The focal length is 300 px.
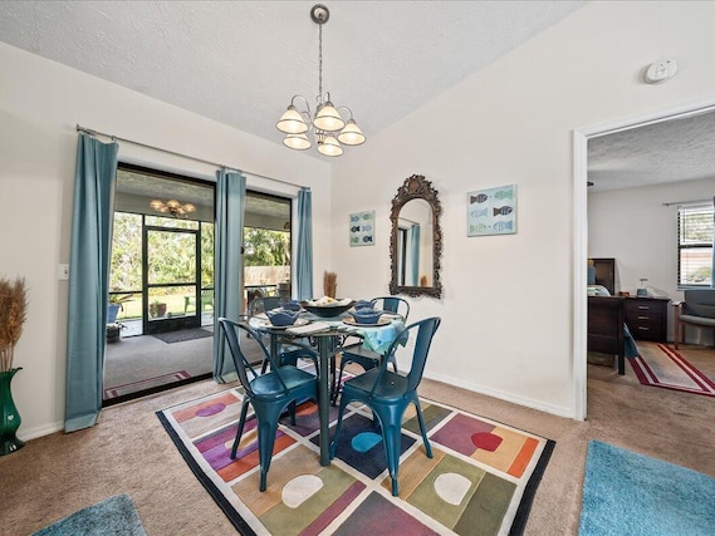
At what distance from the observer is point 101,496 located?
162cm

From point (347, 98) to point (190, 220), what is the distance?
3.52 meters

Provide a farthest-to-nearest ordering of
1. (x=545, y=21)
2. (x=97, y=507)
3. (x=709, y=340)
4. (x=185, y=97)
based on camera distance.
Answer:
(x=709, y=340), (x=185, y=97), (x=545, y=21), (x=97, y=507)

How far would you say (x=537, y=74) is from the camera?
249cm

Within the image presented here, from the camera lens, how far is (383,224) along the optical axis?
3656 millimetres

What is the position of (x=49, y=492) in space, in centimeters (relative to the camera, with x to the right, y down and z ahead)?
(-164, 120, 165)

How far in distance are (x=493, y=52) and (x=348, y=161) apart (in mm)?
2027

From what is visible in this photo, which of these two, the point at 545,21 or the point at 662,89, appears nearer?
the point at 662,89

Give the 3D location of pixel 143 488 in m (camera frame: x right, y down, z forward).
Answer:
(-1.16, 1.20, 1.67)

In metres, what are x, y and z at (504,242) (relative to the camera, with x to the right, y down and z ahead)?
(1.35, -0.23, 2.70)

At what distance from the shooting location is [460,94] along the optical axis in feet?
9.69

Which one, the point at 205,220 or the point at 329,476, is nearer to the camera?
the point at 329,476

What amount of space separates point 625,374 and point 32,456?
16.9ft

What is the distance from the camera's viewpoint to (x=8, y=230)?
2.12m

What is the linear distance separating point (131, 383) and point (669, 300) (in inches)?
286

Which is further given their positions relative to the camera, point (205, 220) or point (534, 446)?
point (205, 220)

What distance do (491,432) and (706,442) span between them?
139 cm

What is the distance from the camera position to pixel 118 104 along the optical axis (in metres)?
2.56

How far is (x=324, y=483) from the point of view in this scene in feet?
5.45

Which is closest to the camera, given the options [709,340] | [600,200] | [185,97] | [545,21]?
[545,21]

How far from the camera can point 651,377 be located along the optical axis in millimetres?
3105

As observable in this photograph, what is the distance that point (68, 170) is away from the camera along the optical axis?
234 centimetres

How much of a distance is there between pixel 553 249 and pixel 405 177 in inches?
66.7
